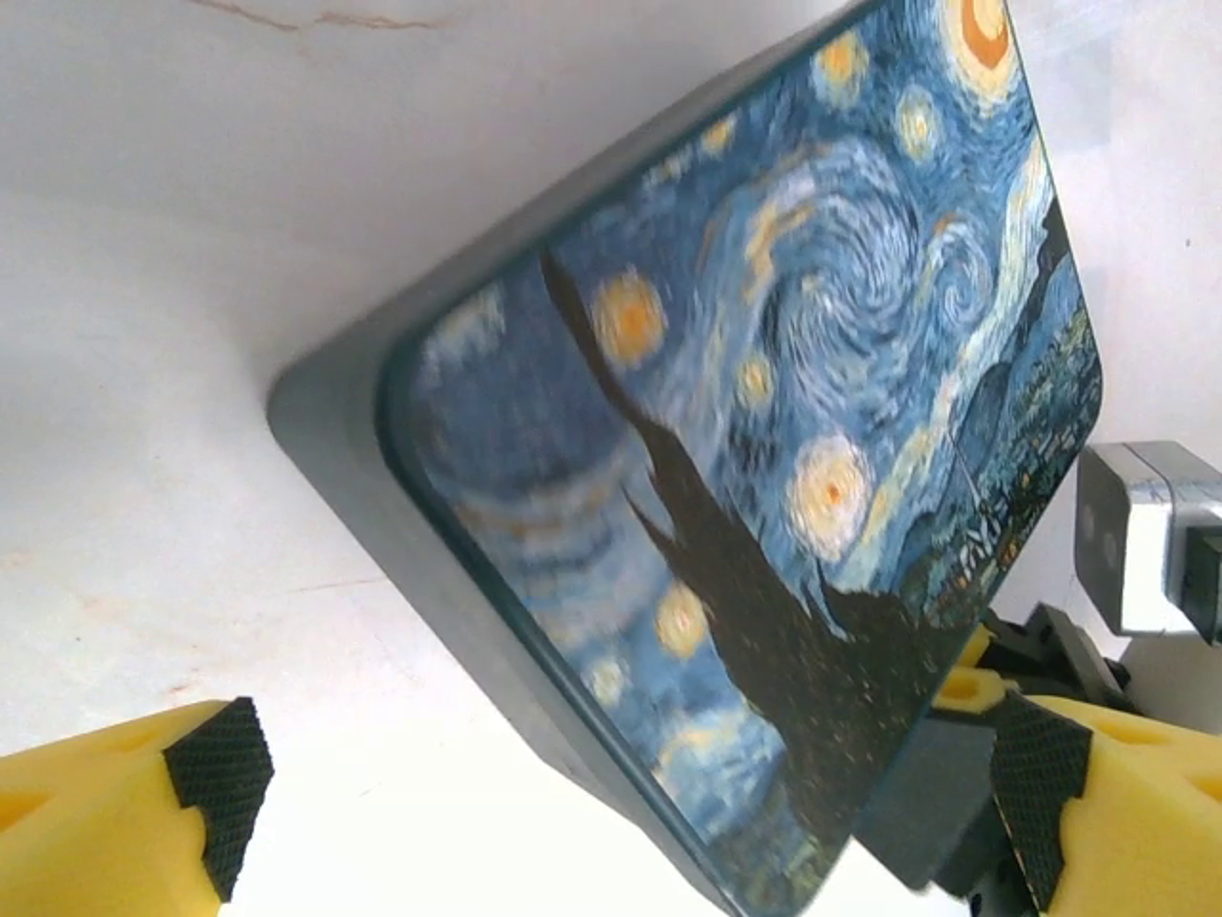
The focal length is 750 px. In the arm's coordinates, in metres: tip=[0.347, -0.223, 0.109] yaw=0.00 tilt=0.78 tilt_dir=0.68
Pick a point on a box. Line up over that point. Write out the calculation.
Box: pixel (764, 383)
Where the gripper would land: (558, 700)
Offset right in the image ≈ 0.040 m
Offset up in the image ≈ 0.046 m
Image right, in the arm's axes = (cos(yaw), sin(yaw)) = (cos(0.00), sin(0.00)) = (1.000, 0.000)
Image up, in the arm's axes = (-sin(yaw), cos(yaw)) = (0.000, 1.000)
Move = offset right · image right + offset up · image up = 0.040 · (1.000, 0.000) + 0.046 · (0.000, 1.000) = (0.040, 0.046) m
Goal = tip + move = (0.347, -0.223) + (0.040, 0.046) = (0.387, -0.177) m
Distance to move = √(0.040² + 0.046²) = 0.061 m
Lined up before moving (within 0.02 m)? 0.061 ≥ 0.02, so no
